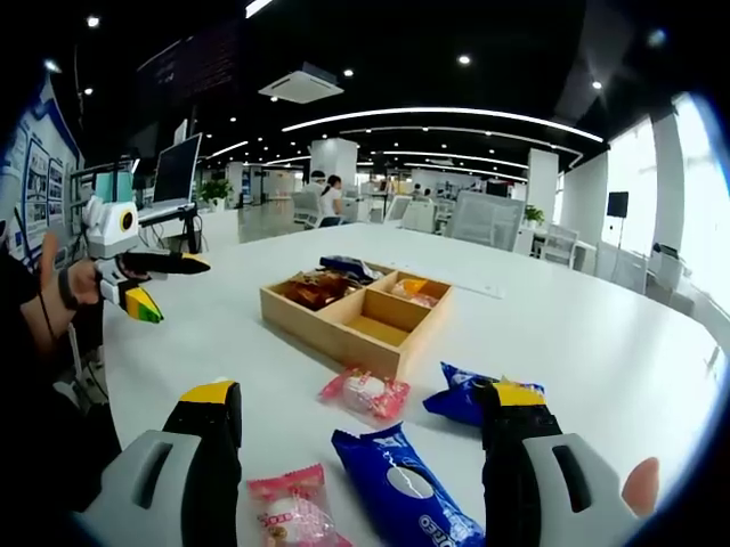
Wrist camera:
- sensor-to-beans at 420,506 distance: not in view
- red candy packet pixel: 365,391
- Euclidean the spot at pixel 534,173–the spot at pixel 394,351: 5.764 m
